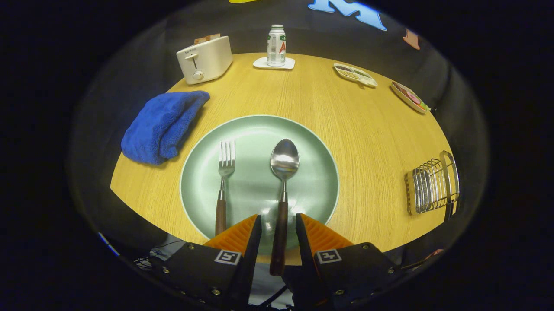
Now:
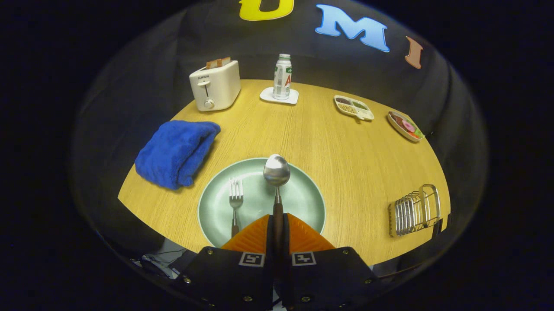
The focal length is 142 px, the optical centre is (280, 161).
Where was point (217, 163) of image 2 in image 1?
[205, 129]
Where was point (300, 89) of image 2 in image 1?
[296, 57]
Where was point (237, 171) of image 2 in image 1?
[228, 133]
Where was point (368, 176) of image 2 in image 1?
[380, 140]
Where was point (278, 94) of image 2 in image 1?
[273, 61]
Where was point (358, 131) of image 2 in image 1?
[362, 95]
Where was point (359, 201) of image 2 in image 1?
[374, 167]
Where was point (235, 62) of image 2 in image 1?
[225, 37]
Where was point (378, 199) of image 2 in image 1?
[393, 167]
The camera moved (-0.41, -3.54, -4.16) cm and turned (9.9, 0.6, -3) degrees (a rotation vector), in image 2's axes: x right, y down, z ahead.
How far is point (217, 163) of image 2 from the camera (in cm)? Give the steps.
In image 1: (205, 129)
Lens distortion: too large to triangulate
Depth by eye ≈ 26.4 cm
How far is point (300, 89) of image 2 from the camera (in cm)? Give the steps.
In image 1: (296, 57)
Lens distortion: too large to triangulate
Depth by eye ≈ 54.3 cm
